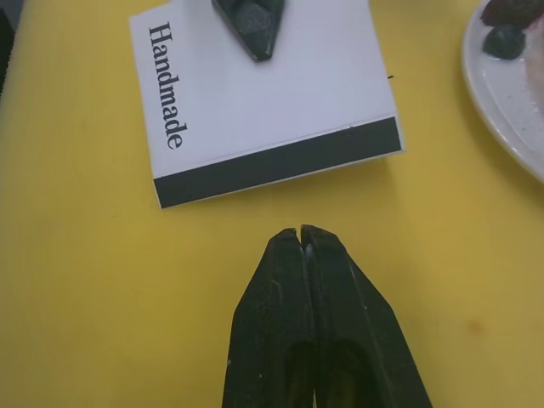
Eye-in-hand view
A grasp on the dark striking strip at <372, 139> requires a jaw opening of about 1.1 centimetres.
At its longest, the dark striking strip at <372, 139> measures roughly 8.3 centimetres.
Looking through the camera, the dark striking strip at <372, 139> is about 10.7 centimetres away.
